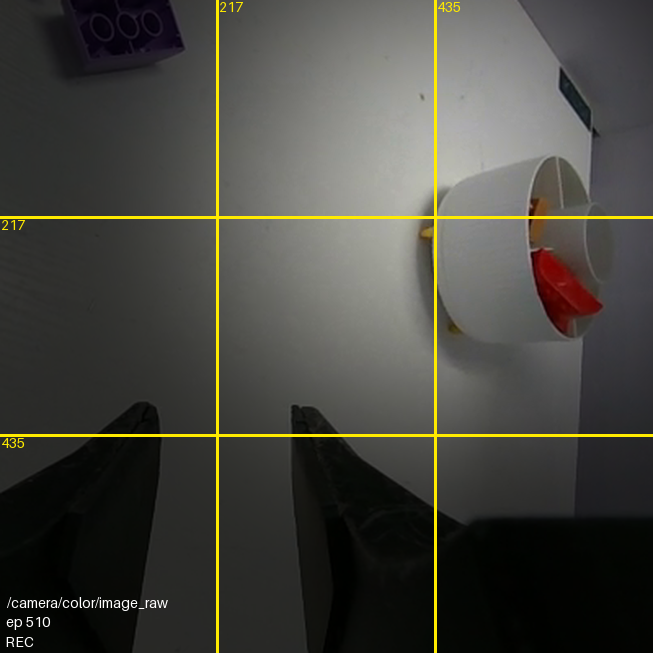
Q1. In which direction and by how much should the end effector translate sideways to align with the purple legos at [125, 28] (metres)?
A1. Roughly 0.059 metres left.

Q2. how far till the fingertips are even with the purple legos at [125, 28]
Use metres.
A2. Looks like 0.251 metres.

